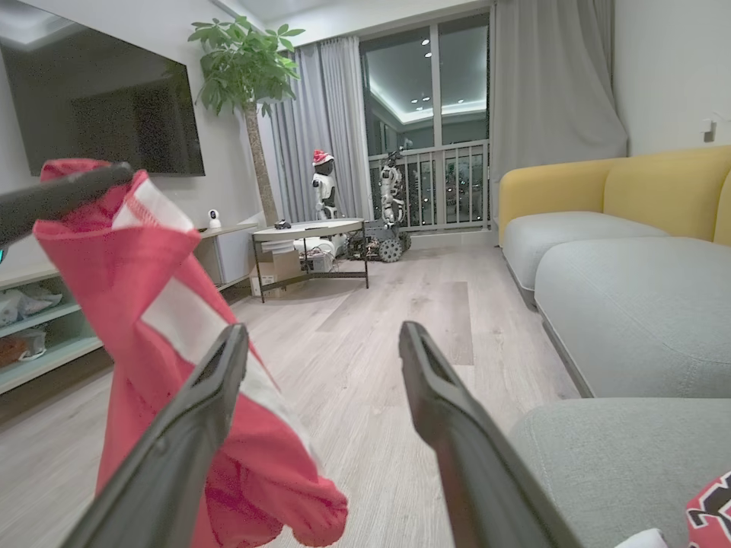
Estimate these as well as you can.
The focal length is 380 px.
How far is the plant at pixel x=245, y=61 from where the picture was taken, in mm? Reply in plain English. The estimated depth of the plant at pixel x=245, y=61 from the camera is 2820 millimeters.
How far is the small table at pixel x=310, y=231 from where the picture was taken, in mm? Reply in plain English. The estimated depth of the small table at pixel x=310, y=231 from the camera is 2409 millimeters.
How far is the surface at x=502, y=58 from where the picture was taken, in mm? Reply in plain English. The estimated depth of the surface at x=502, y=58 from the camera is 3422 millimeters.
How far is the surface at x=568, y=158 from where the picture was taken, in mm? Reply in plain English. The estimated depth of the surface at x=568, y=158 from the camera is 3271 millimeters.
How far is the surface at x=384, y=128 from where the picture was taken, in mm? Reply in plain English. The estimated depth of the surface at x=384, y=128 from the camera is 4123 millimeters.
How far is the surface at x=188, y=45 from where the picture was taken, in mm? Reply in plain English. The estimated depth of the surface at x=188, y=45 from the camera is 2599 millimeters.
